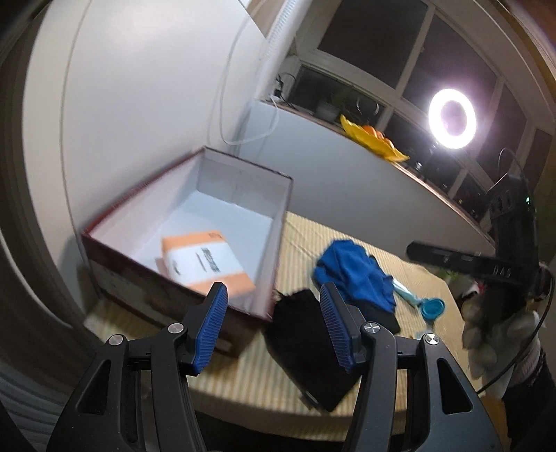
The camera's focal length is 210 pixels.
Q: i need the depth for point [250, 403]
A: 16.7 cm
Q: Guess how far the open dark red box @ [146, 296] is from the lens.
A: 16.3 cm
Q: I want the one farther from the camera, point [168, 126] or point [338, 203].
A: point [338, 203]
